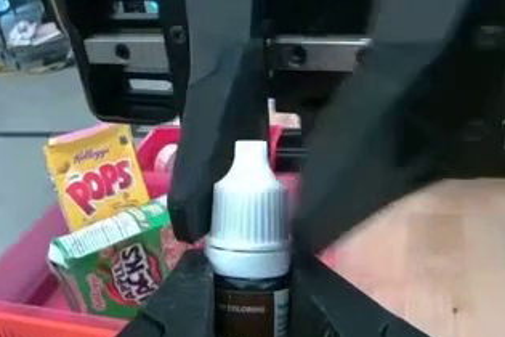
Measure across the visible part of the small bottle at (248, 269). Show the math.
True span ≈ 1.4 cm
Opposite edges: (214, 269), (289, 269)
Span in the image = 289 - 214 = 75 px
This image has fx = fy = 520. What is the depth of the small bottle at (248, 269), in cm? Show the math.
Distance from the camera = focal length × true span / span in the image = 520 × 1.4 / 75 = 9.7 cm
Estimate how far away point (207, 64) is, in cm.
12.5
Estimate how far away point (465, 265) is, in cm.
41.6
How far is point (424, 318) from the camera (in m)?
0.377
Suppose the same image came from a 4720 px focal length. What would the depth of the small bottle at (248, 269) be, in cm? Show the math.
Distance from the camera = focal length × true span / span in the image = 4720 × 1.4 / 75 = 88.1 cm
